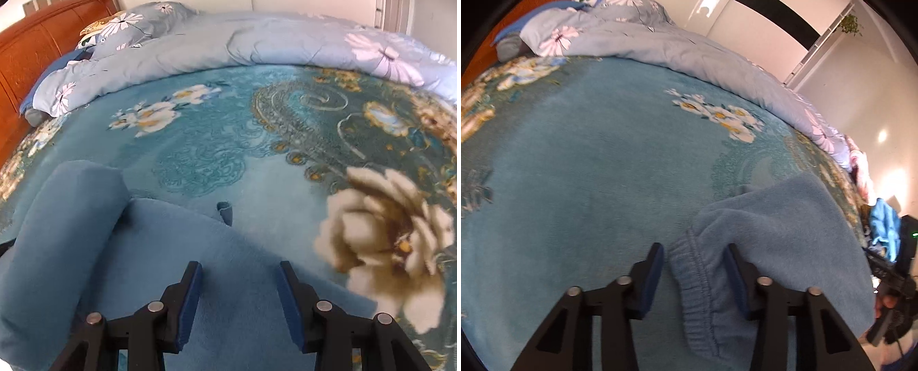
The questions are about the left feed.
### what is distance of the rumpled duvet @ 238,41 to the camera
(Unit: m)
0.391

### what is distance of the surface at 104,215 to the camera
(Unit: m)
0.138

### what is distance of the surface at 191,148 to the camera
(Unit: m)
0.248

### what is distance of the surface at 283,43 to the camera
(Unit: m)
0.360

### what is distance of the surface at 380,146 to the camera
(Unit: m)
0.199

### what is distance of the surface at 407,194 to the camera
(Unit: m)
0.153

